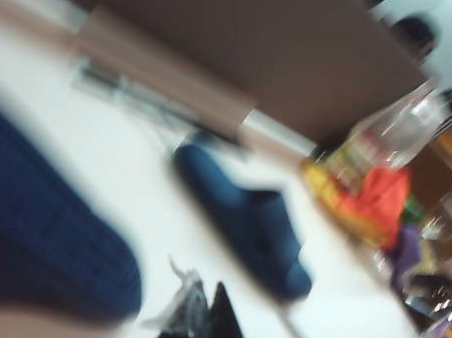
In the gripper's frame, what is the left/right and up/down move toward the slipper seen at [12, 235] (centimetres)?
left: 16.0 centimeters; down: 14.6 centimeters
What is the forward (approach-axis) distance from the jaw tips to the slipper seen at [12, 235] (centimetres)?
about 17.1 centimeters
